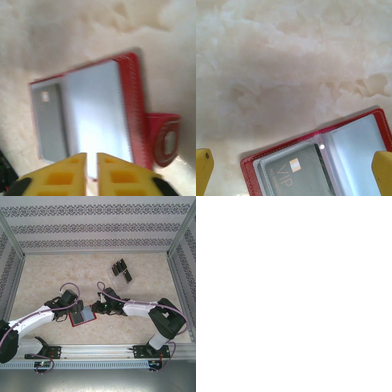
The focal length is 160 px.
How far away from the fingertips is the thin dark rectangular card located at (x=48, y=118)? Answer: 101 mm
